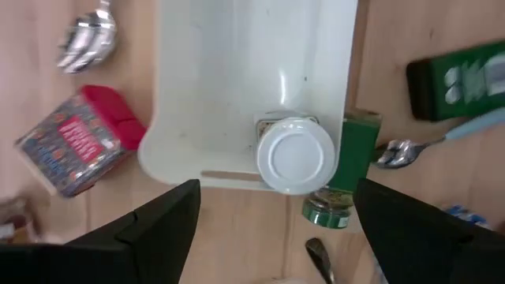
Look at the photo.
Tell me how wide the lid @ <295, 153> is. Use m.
0.044 m

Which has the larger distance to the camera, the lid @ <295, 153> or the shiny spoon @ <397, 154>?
The shiny spoon

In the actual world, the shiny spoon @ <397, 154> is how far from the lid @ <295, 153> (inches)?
6.1 in

